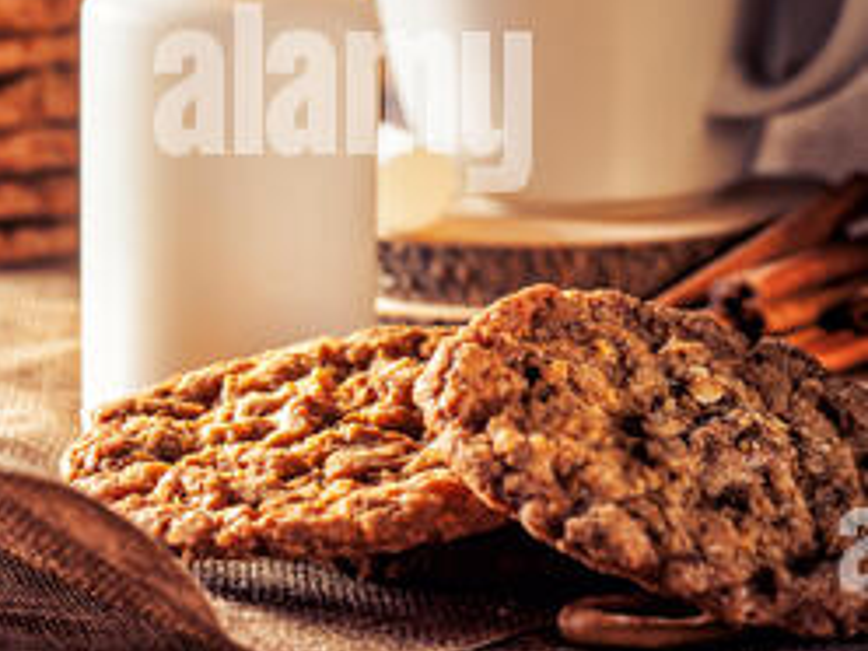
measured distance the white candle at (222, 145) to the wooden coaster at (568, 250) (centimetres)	10.4
